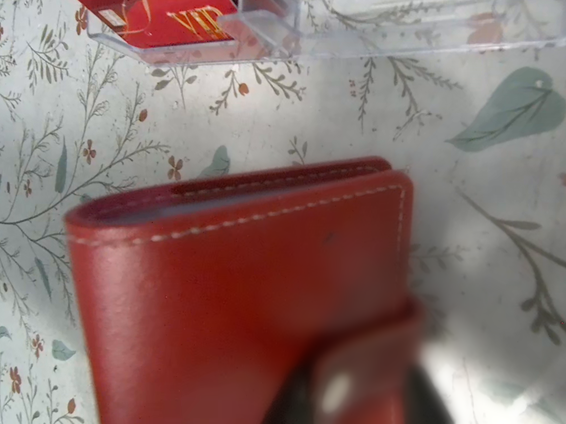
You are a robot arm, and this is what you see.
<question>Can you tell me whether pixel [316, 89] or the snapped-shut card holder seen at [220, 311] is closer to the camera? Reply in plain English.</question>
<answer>In this photo, of pixel [316, 89] and the snapped-shut card holder seen at [220, 311], the one closer to the camera is the snapped-shut card holder seen at [220, 311].</answer>
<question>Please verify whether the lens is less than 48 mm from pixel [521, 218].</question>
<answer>No.</answer>
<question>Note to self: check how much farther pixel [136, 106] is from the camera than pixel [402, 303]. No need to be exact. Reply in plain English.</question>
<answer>Along the optical axis, pixel [136, 106] is offset behind pixel [402, 303] by 127 mm.</answer>
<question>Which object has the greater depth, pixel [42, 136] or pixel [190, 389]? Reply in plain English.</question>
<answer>Of pixel [42, 136] and pixel [190, 389], the one with the larger depth is pixel [42, 136].</answer>
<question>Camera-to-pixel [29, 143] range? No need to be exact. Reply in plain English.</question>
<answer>Measured from the camera, pixel [29, 143] is 311 mm away.</answer>
